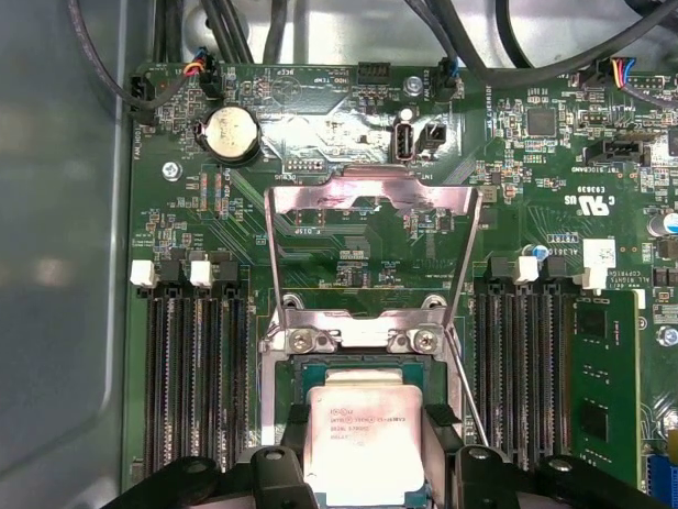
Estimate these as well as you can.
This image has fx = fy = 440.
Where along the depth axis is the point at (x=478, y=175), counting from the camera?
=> Maybe 6.8 in.
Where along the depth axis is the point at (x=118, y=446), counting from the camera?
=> Maybe 6.4 in.
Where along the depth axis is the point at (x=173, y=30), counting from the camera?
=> Maybe 7.4 in.
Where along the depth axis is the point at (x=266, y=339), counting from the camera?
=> Maybe 6.5 in.
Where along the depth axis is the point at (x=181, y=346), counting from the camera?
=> Maybe 6.5 in.
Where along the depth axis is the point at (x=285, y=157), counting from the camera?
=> Maybe 6.8 in.
